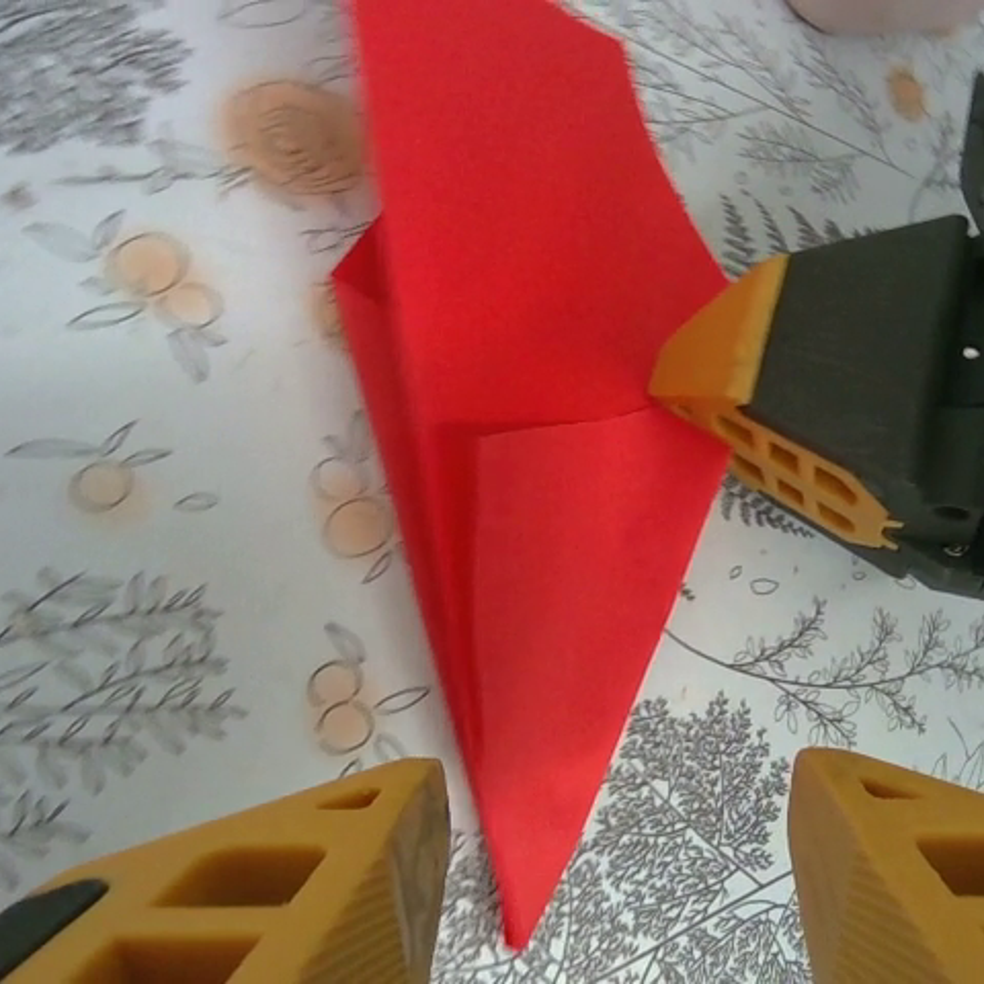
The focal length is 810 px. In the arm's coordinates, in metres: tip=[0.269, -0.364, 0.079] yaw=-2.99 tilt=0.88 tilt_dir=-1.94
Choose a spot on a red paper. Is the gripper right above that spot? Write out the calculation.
Red paper: pixel (521, 281)
Spot straight below the gripper: (430, 772)
Gap right in the image ≈ 0.010 m
Gap up in the image ≈ 0.099 m
Image right, in the arm's axes = (cos(yaw), sin(yaw)) = (cos(-2.99), sin(-2.99)) = (-0.989, -0.151)
Image up, in the arm's axes = (-sin(yaw), cos(yaw)) = (0.151, -0.989)
Move = gap right × image right + gap up × image up = 0.010 × (-0.989, -0.151) + 0.099 × (0.151, -0.989) = (0.005, -0.099) m
Goal = tip + move = (0.269, -0.364) + (0.005, -0.099) = (0.274, -0.463) m
Distance to move = √(0.005² + (-0.099)²) = 0.099 m
Lined up (within 0.02 m)? 0.099 ≥ 0.02, so no
